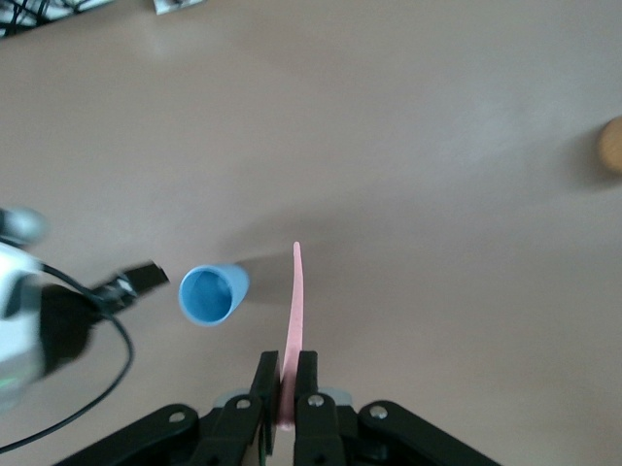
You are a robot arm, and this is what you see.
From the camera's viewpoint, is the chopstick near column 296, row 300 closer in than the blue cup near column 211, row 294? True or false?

true

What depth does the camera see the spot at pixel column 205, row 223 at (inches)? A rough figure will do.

23 in

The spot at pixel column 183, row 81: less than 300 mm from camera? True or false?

false

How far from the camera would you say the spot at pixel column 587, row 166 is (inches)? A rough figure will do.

20 in

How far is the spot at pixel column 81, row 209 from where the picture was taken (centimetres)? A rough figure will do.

62 cm

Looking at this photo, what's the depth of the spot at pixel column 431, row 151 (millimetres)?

537 mm

